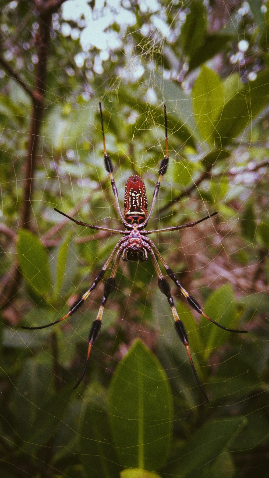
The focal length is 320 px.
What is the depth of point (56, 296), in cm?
10.0
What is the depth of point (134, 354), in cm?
7.4
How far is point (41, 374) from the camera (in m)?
0.104
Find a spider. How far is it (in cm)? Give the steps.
Location: (136, 251)
Edges: (101, 105), (208, 401)
Apparent size = √((208 − 101)² + (401 − 105)²) = 315 px
True size ≈ 10.3 cm
Depth = focal length × true size ÷ apparent size = 320 × 10.3 ÷ 315 = 10.5 cm
